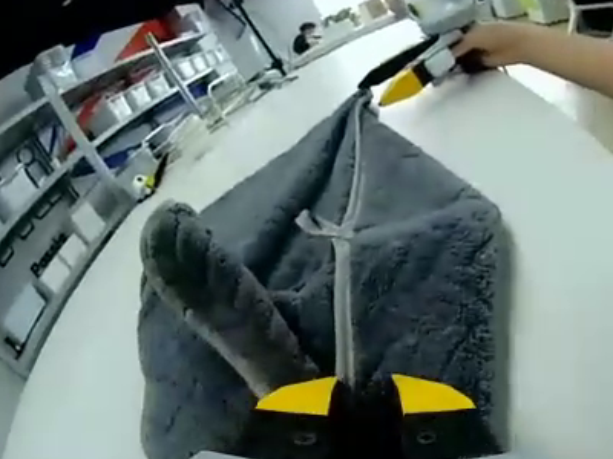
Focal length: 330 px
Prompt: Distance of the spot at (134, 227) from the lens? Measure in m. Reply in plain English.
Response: From the viewpoint of this photo, the spot at (134, 227) is 0.820 m away.

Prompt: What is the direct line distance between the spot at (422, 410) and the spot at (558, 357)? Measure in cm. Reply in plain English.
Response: The spot at (422, 410) and the spot at (558, 357) sit about 6.3 cm from each other.

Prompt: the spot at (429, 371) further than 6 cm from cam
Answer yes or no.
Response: Yes.

